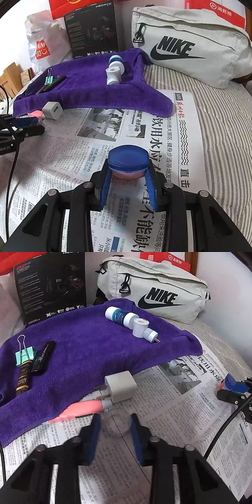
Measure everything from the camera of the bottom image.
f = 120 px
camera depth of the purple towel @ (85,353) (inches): 7.1
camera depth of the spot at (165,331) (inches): 8.8
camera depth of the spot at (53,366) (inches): 6.2
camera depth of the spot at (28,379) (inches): 5.1
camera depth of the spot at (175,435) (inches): 4.6
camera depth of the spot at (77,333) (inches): 8.7
